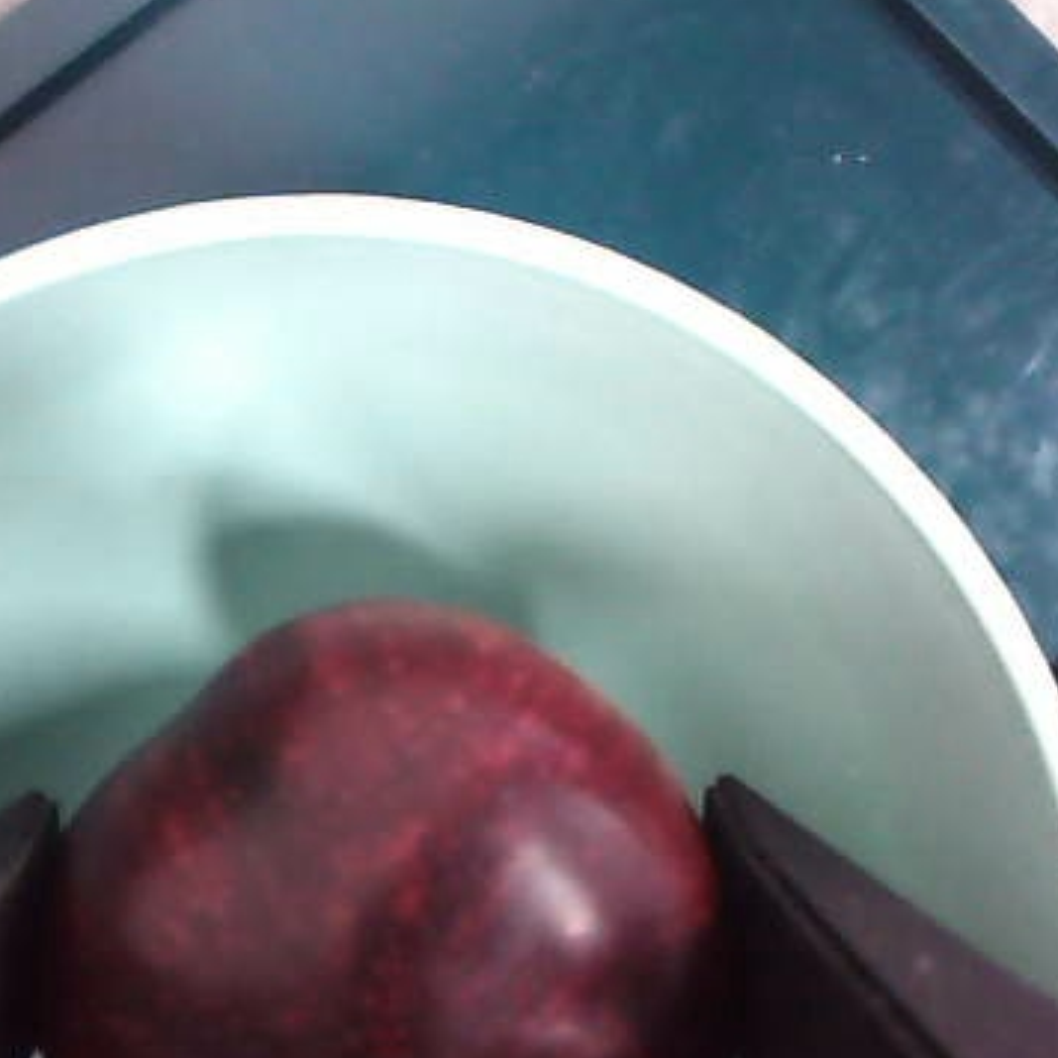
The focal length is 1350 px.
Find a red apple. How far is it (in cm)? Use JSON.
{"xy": [387, 943], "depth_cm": 9.2}
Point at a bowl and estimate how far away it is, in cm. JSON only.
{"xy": [182, 426], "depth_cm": 13.7}
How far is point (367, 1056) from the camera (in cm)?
9.0
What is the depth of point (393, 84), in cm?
17.8
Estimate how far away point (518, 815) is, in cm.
9.6
